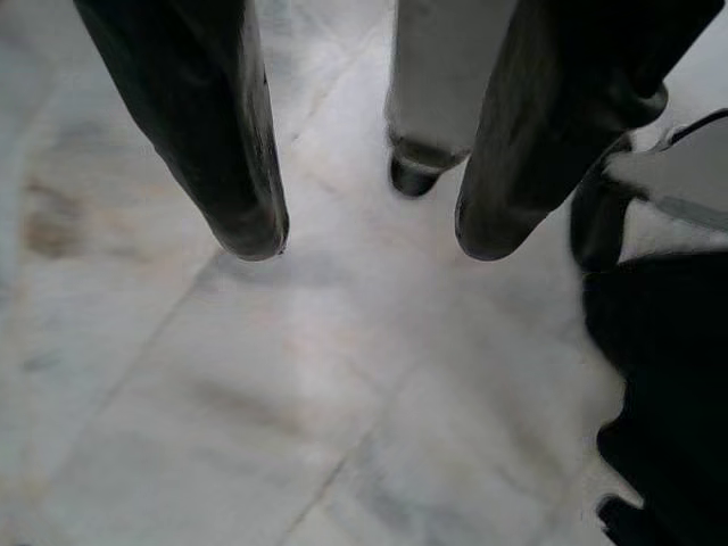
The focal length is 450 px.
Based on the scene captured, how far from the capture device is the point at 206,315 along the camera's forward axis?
2.007 feet

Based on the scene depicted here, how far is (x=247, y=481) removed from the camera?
614 millimetres

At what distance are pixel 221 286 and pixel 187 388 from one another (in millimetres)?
149

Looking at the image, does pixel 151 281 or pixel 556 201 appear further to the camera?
pixel 151 281

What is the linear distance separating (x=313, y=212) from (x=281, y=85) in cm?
16.8

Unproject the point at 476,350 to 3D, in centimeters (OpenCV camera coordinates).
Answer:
(14.2, 9.3, 58.6)

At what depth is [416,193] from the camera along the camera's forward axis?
1.901ft

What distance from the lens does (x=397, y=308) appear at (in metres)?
0.589

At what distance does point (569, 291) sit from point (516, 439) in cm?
20.3

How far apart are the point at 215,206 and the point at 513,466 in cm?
61.7

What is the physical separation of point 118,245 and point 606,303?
0.644 metres

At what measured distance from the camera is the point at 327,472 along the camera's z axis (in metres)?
0.605

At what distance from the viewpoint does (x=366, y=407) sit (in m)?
0.597

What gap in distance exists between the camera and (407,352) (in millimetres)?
591

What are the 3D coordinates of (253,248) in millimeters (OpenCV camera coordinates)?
(-23, -6, 92)

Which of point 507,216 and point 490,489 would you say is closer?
point 507,216

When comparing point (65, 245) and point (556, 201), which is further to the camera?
point (65, 245)

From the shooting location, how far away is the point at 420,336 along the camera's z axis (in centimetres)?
58.9

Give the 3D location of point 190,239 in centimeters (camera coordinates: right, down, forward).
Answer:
(-23.7, -5.3, 61.1)

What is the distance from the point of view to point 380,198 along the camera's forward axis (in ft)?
1.924

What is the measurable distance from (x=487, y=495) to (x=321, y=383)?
26.3 centimetres
